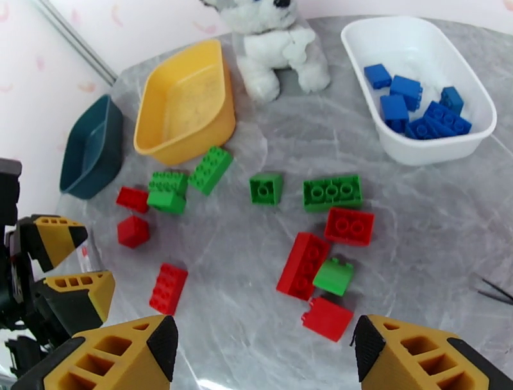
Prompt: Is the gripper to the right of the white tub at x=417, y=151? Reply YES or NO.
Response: NO.

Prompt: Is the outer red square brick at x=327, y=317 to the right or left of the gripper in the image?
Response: right

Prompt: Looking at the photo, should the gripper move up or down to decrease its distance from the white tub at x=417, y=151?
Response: up

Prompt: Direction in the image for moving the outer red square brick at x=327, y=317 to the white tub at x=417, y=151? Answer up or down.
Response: up

